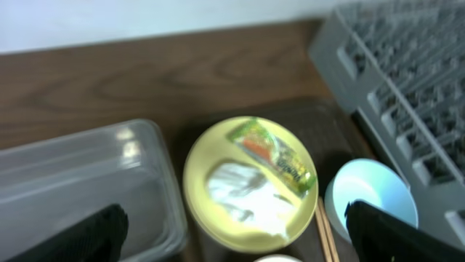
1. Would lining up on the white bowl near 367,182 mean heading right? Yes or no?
yes
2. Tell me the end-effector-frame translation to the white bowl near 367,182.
0.201 m right, then 0.153 m down, then 0.214 m forward
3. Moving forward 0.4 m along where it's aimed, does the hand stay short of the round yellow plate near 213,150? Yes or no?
no
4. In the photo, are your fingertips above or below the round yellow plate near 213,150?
below
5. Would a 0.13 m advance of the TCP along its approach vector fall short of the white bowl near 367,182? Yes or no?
yes
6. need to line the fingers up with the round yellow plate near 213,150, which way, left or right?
left
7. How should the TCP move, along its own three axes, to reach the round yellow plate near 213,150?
0.030 m left, then 0.106 m down, then 0.230 m forward
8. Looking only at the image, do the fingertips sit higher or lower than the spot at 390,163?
lower
